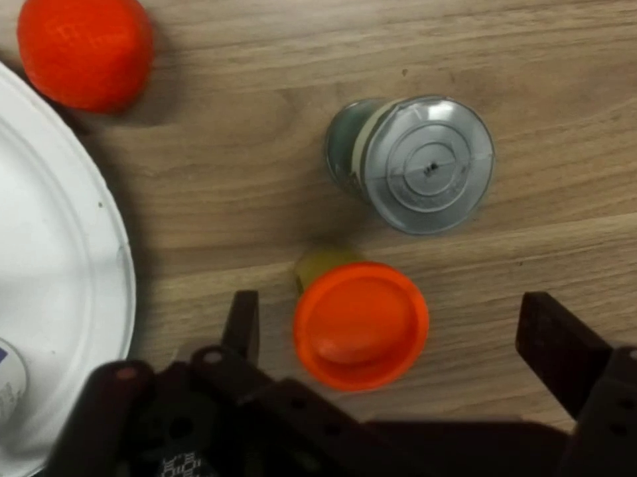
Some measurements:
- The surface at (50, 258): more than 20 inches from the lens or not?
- no
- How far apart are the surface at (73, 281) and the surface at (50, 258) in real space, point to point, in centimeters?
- 1.4 centimeters
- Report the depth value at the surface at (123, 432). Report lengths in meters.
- 0.088 meters
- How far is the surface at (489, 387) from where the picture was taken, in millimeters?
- 266 millimeters
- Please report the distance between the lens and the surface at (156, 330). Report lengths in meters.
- 0.224 meters
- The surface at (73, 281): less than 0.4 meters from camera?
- yes
